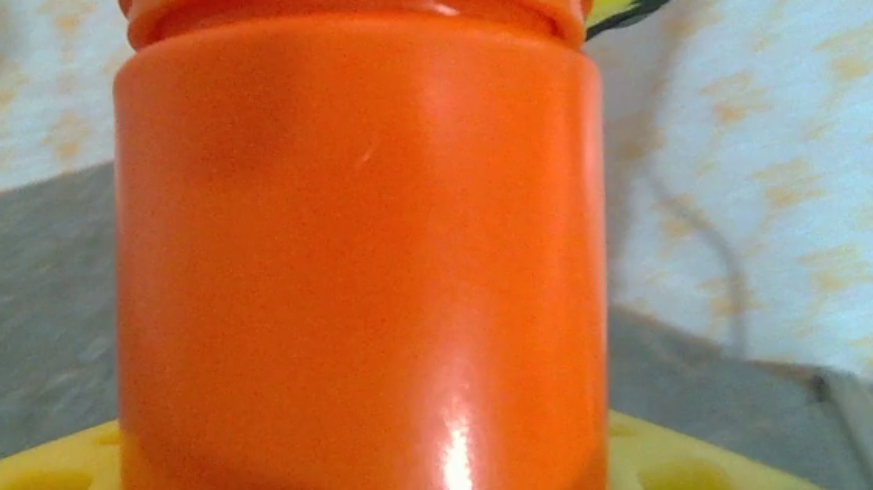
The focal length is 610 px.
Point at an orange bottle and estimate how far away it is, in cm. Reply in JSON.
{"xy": [360, 176], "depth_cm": 5.0}
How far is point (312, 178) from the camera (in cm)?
5.0
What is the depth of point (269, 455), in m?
0.051
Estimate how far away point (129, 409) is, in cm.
5.9
